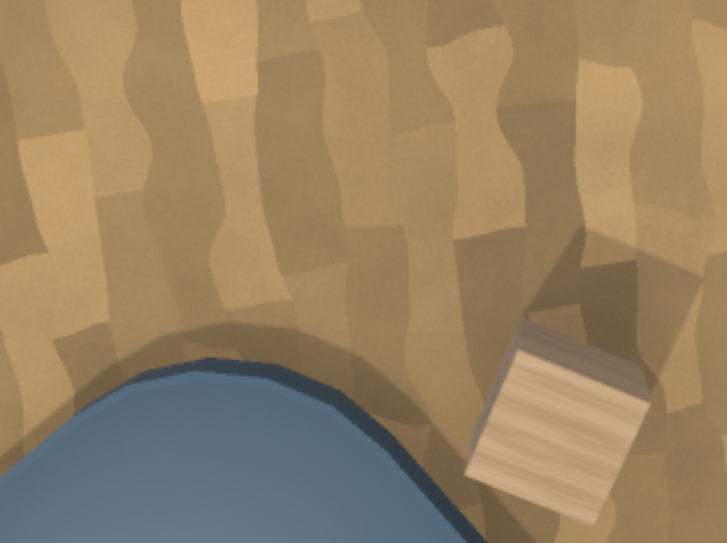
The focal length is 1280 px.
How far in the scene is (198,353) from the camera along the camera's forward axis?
33.9cm

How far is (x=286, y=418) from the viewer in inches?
13.20

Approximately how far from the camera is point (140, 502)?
345 millimetres

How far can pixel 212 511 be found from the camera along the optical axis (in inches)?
13.51

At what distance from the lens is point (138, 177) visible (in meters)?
0.332

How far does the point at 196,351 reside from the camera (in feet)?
1.111

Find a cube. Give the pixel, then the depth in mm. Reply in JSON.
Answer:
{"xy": [558, 423], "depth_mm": 294}

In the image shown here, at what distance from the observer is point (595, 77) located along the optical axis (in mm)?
311
